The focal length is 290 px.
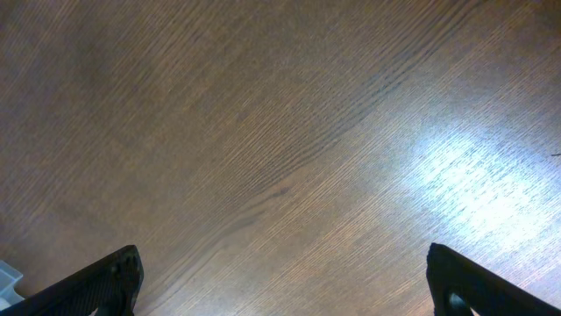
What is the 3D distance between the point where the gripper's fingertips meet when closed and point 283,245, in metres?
0.24

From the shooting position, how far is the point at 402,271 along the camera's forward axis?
329 mm

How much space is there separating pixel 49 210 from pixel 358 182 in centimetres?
34.9

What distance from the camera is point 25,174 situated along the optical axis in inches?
12.27

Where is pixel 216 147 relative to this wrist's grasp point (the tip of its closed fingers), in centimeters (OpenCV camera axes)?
(-6.4, -4.4, 20.5)

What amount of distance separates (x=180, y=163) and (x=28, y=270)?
238 millimetres

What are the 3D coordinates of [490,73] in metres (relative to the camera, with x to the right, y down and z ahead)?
(0.208, -0.082, 0.276)

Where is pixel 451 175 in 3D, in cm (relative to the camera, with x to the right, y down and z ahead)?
(18.5, 2.0, 30.1)

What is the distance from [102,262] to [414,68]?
0.29 metres

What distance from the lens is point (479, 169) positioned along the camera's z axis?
29.9cm

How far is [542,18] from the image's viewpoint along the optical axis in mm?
263

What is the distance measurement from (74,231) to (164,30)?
0.25m

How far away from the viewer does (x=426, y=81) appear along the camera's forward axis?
27.9 cm

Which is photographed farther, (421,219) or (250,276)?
(250,276)

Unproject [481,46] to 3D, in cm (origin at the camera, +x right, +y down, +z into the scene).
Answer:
(19.5, -10.5, 27.0)

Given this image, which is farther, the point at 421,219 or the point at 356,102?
the point at 421,219

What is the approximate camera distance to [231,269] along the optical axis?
33.4 centimetres

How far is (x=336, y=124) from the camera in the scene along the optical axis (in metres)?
0.29

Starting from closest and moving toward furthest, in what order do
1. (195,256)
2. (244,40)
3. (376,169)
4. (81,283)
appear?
(81,283) < (244,40) < (376,169) < (195,256)

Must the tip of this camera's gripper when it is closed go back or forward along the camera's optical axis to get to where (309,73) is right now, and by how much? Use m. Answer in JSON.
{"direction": "forward", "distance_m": 0.185}

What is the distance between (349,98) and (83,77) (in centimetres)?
26.9

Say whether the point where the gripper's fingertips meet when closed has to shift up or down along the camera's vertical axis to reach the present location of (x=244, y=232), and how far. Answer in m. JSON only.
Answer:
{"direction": "down", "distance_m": 0.050}

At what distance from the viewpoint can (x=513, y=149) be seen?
11.52 inches

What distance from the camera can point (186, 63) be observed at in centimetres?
28.0

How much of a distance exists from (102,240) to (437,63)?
0.41 m

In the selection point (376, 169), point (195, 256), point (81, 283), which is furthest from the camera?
point (195, 256)

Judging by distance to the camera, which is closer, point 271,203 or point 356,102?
point 356,102
